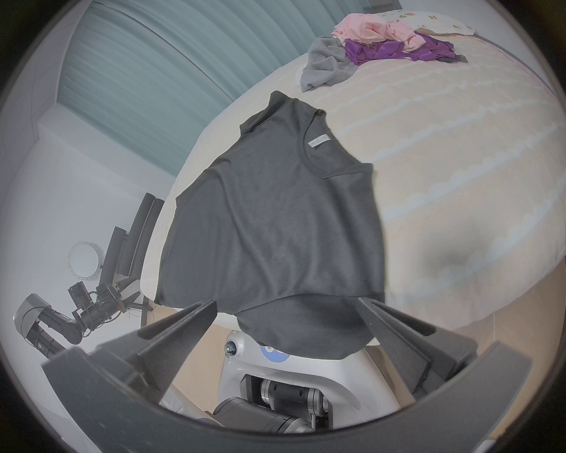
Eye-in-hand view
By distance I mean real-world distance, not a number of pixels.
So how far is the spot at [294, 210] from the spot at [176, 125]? 85.7in
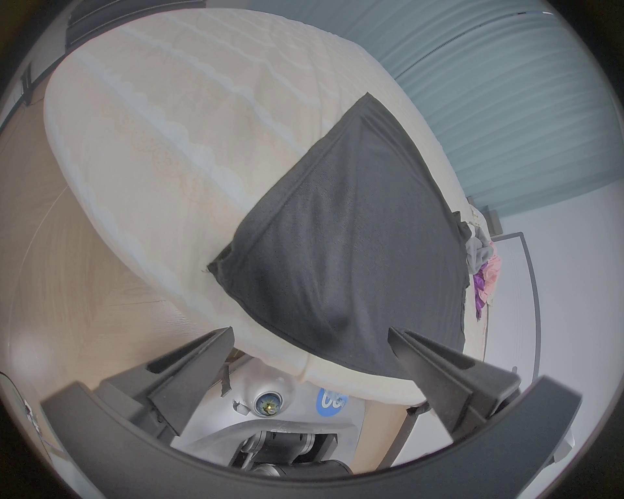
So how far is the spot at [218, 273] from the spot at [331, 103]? 10.1in
